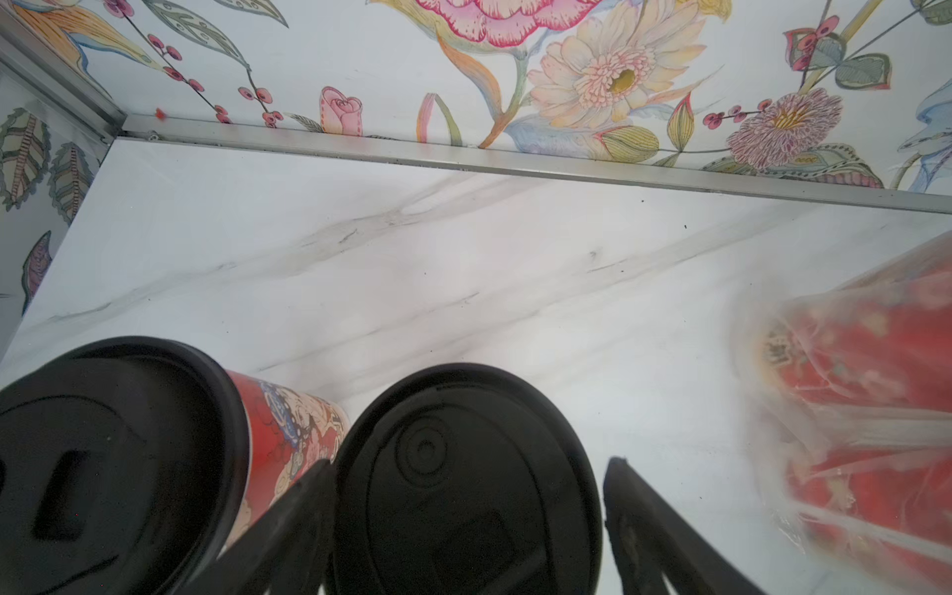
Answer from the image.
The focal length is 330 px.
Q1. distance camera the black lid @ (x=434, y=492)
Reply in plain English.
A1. Somewhere near 88 mm.

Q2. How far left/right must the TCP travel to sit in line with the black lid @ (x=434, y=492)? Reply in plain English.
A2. Just about 10 mm to the left.

